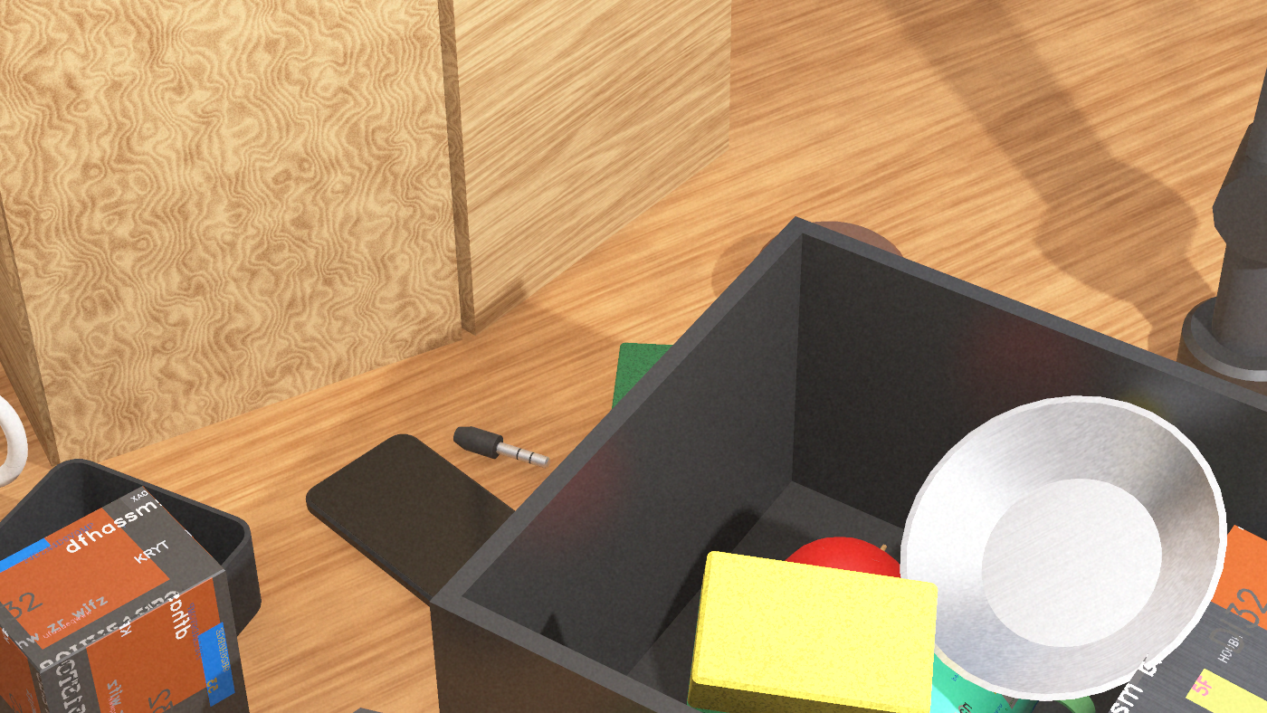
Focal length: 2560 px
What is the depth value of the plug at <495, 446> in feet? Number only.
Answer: 4.4
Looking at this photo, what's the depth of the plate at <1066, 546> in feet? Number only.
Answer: 3.6
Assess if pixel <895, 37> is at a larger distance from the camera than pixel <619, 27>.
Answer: Yes.
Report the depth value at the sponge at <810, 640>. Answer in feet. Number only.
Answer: 3.5
